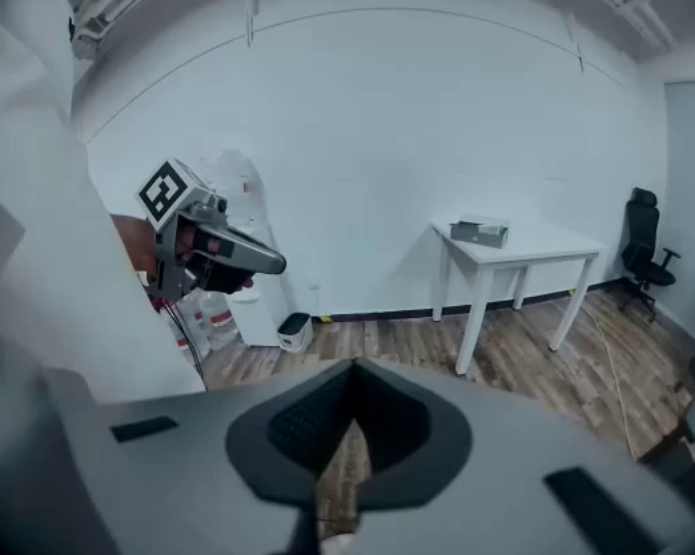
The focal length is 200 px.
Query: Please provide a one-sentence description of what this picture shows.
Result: A wide-angle view from a gripper shows a white-walled room with a wooden-look floor, a white table holding a box, a black office chair, and a hand holding a device with a black-and-white marker cube on the left.
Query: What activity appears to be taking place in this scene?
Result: Operating hand-held grippers
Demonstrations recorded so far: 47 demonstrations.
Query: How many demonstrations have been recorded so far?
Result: A total of 47 demonstrations have been recorded so far.
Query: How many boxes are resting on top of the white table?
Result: One box
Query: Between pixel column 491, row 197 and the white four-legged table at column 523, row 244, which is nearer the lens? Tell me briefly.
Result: It looks like the white four-legged table at column 523, row 244 is nearer.
